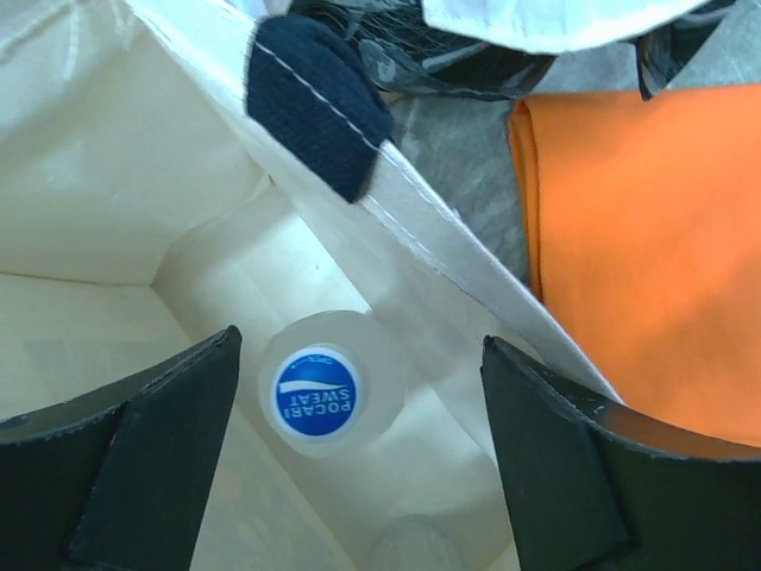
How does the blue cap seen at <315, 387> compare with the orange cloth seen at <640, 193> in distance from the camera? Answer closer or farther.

Closer.

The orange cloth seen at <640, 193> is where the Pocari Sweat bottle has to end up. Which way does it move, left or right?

Right.

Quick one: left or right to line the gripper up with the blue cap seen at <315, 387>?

Left.

